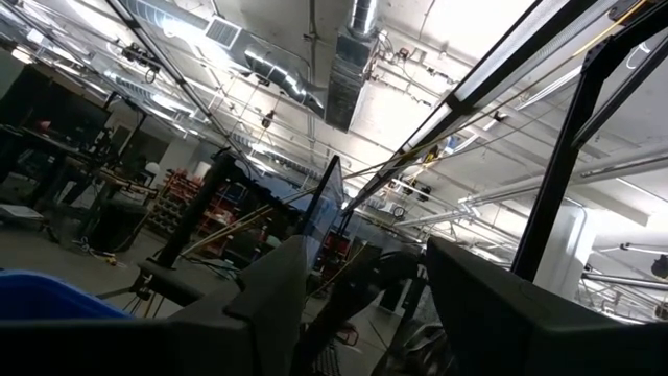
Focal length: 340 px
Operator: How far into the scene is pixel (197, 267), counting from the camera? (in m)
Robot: Close to 1.14 metres.
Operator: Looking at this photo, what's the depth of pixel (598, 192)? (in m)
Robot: It's 3.28 metres away.
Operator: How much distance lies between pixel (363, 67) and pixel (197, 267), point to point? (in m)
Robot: It comes to 2.03 metres.
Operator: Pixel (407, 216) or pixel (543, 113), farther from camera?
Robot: Pixel (407, 216), it's more distant.
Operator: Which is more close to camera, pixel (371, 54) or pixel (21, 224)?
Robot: The nearer one is pixel (371, 54).
